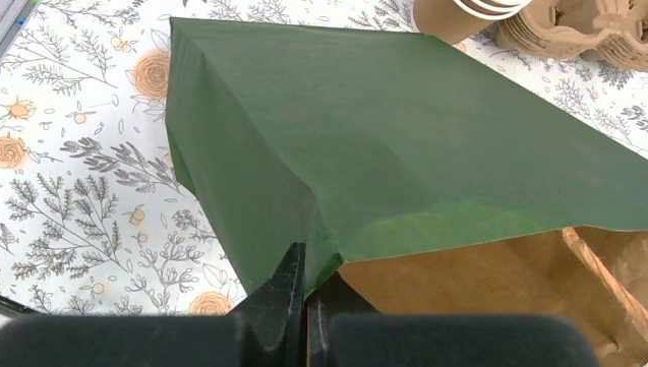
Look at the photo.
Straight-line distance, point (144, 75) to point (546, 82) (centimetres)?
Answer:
~42.2 centimetres
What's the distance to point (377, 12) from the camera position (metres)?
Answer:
~0.455 metres
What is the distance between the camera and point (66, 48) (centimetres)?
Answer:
~38.4 centimetres
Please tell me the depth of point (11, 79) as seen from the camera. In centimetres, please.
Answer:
~37.1 centimetres
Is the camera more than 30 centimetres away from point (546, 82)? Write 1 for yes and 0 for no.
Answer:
1
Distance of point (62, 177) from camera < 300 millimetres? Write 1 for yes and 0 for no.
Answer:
0
